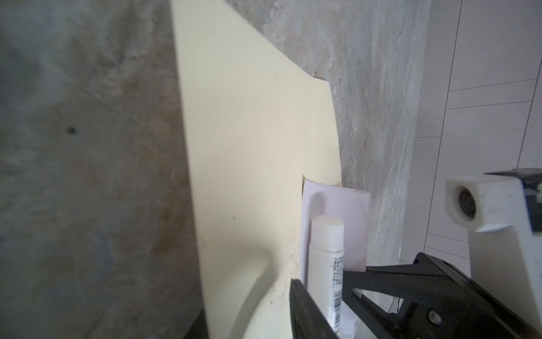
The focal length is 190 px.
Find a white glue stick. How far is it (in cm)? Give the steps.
Location: (326, 246)
Edges: (307, 272), (342, 274)
Size in pixels = √((342 − 307)² + (274 − 272)²) = 35 px
Actual size ≈ 2.4 cm
Depth = focal length × actual size / size in pixels = 190 × 2.4 / 35 = 13.0 cm
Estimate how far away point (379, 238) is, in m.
0.325
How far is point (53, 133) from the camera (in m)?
0.050
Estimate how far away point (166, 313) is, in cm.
7.7
